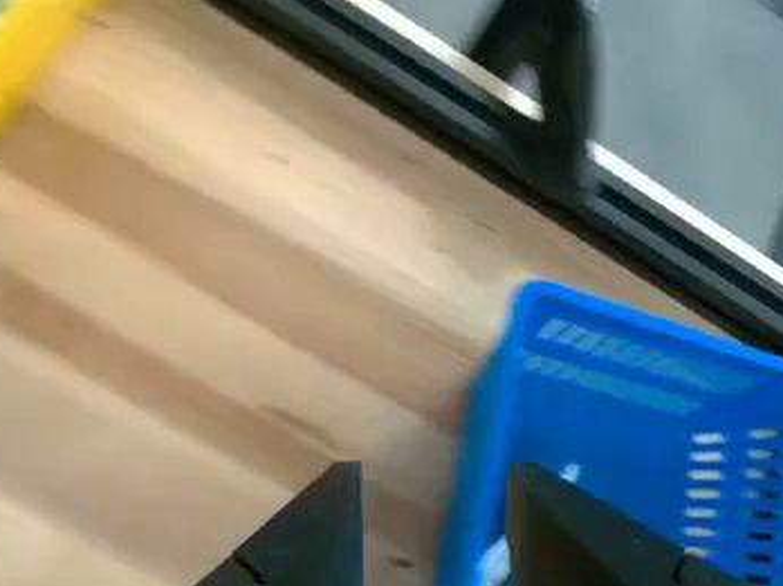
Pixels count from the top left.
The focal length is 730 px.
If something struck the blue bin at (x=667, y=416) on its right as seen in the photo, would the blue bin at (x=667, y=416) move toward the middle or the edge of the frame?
the middle
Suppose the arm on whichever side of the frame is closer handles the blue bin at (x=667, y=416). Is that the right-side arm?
yes
